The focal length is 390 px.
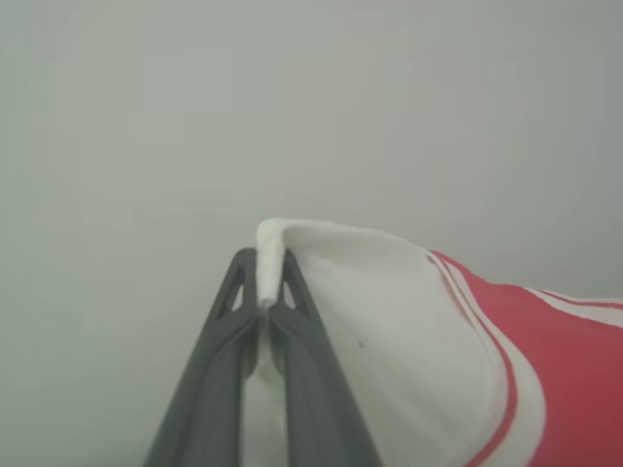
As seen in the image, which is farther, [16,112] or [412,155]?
[412,155]

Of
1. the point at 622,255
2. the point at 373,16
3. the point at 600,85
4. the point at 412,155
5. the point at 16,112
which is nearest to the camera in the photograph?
the point at 16,112

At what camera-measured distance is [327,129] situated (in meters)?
0.421

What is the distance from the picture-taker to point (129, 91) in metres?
0.358

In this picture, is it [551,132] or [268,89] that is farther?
[551,132]

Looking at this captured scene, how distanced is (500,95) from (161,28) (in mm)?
383

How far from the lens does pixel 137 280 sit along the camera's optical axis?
427 mm

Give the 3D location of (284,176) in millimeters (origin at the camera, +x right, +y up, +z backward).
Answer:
(-31, 63, -428)

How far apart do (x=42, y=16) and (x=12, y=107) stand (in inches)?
3.47

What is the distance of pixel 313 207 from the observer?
44.9cm

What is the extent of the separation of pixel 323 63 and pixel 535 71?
27.6 cm

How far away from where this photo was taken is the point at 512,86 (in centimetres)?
47.4

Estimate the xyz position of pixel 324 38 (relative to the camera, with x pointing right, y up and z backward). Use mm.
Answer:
(12, 196, -387)

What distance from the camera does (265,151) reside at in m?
0.412

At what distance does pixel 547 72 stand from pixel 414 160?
0.209 meters

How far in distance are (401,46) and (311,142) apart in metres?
0.138

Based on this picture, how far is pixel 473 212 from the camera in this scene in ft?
1.664

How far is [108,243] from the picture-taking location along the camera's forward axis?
404mm

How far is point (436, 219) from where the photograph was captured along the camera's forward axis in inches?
19.57

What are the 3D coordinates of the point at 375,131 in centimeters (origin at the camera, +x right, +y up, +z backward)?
(7.0, 11.4, -43.5)

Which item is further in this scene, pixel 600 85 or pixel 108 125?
pixel 600 85

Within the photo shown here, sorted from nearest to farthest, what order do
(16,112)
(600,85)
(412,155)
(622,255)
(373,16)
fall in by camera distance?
(16,112) < (373,16) < (412,155) < (600,85) < (622,255)

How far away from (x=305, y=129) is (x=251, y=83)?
0.074 meters
